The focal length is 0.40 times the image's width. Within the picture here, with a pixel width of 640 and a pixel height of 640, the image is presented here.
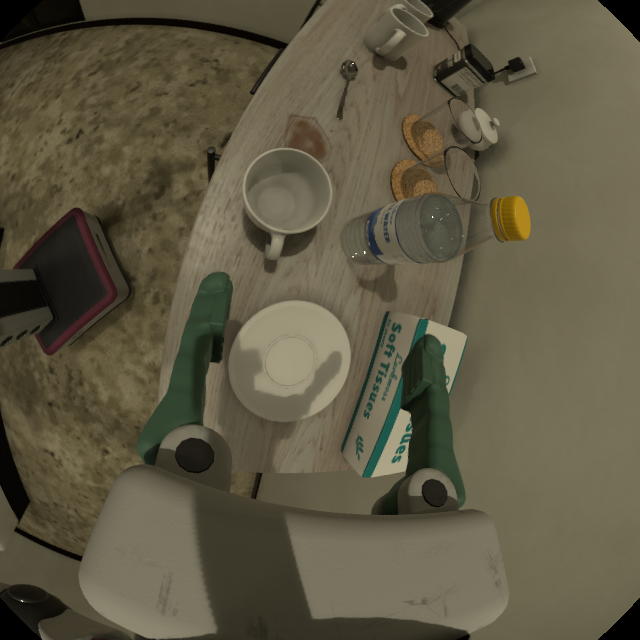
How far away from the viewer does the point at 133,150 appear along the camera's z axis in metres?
0.72

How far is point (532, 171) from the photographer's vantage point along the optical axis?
0.29m

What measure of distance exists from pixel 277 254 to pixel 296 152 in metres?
0.10

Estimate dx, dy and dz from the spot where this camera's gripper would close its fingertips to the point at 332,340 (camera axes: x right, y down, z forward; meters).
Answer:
(0.013, 0.022, 0.174)

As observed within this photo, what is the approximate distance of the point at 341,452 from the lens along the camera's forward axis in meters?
0.37

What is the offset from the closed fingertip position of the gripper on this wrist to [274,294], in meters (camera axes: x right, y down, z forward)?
(-0.054, -0.032, 0.152)

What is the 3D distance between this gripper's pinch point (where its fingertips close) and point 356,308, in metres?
0.20

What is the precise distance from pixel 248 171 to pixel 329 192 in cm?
8.1

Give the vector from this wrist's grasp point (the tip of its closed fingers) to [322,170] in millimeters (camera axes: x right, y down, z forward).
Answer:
(0, -151, 87)

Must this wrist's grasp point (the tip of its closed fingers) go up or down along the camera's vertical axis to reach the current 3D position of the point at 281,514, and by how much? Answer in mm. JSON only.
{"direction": "down", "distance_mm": 31}

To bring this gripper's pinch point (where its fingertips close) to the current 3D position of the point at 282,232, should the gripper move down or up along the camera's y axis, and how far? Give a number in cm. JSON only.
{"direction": "up", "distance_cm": 8.2}

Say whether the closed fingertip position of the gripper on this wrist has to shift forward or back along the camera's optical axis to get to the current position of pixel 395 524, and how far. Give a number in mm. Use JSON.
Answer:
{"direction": "back", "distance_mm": 99}

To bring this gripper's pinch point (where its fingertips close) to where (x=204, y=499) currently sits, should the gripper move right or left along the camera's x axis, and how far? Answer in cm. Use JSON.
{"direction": "left", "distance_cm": 2.2}

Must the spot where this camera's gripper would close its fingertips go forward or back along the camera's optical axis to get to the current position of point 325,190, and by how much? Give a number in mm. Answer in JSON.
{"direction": "forward", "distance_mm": 99}

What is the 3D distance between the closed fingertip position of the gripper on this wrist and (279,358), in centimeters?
17.3

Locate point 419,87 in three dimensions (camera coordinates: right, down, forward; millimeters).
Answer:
(191, -445, 318)

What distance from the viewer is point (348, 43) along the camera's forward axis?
0.25 m

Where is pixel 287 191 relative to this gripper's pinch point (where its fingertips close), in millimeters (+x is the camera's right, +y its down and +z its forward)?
(-40, -150, 129)

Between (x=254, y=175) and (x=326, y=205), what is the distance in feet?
0.27

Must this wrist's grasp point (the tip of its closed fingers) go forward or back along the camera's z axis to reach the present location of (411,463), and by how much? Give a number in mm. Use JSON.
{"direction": "back", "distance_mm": 56}
